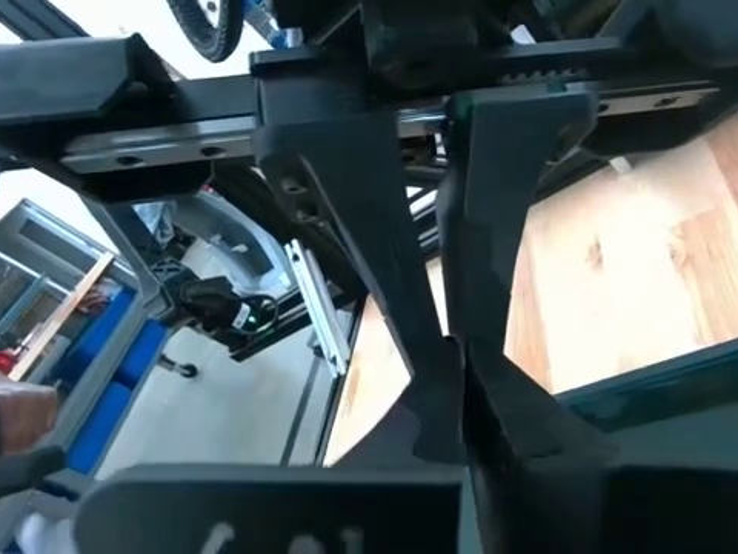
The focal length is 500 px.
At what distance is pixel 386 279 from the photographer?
118 millimetres

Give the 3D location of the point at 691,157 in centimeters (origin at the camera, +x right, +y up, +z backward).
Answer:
(23.9, 8.8, -35.2)

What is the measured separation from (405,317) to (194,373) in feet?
10.281

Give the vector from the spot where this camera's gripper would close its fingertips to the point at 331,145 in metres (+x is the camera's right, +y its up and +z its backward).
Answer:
(-0.027, 0.049, -0.004)

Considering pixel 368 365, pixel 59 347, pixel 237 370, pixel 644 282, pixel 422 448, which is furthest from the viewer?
pixel 237 370

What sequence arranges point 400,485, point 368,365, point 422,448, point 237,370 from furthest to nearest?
1. point 237,370
2. point 368,365
3. point 422,448
4. point 400,485

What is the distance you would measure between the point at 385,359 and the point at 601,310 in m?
0.211

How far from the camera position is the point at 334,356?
51.6 centimetres

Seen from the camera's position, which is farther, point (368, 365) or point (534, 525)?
point (368, 365)

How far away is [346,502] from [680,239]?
1.154ft

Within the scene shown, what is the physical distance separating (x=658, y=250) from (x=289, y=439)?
1.790 metres

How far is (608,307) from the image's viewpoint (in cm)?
32.5

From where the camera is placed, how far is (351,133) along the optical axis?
11.2 cm

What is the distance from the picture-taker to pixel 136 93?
0.383 ft

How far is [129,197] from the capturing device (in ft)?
0.460

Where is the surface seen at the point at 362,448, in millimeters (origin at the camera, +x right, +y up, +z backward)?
(-1, -21, -61)

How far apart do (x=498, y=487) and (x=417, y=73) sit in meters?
0.086

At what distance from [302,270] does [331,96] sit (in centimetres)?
41.8

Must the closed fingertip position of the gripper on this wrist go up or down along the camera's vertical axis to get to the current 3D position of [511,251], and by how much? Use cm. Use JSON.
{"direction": "up", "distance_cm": 2.5}

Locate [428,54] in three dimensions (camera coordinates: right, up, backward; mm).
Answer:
(13, 48, -107)

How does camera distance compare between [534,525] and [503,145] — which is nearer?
[534,525]

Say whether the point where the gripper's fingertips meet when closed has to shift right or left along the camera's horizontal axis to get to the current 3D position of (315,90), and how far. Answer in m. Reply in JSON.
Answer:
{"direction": "left", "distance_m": 0.030}

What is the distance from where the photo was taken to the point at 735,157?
0.323 meters

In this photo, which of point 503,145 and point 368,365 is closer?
point 503,145

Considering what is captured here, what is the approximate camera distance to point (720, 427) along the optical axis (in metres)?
0.231

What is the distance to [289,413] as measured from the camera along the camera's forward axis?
2019mm

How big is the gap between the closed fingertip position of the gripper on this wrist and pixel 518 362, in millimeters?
264
